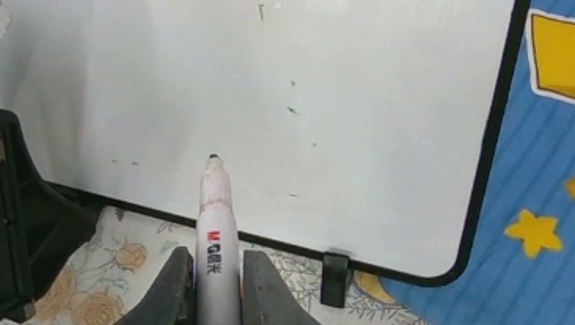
What's the distance from my viewpoint to the spot at (x=472, y=113)?
~29.5 cm.

What's the distance from my viewpoint to the spot at (x=43, y=98)?
~36.9 cm.

What's the distance from my viewpoint to the spot at (x=503, y=244)?
~35.9 cm.

What's the distance from my viewpoint to the spot at (x=101, y=226)?
~40.5 cm.

What's the distance from my viewpoint to the spot at (x=355, y=154)?
~32.4 cm.

What's the distance from my viewpoint to the spot at (x=487, y=47)?
~28.0 cm.

Depth estimate for the spot at (x=77, y=145), please.
~37.8 cm.

Give me the direct distance from the spot at (x=487, y=47) to the spot at (x=101, y=226).
~24.5 cm.

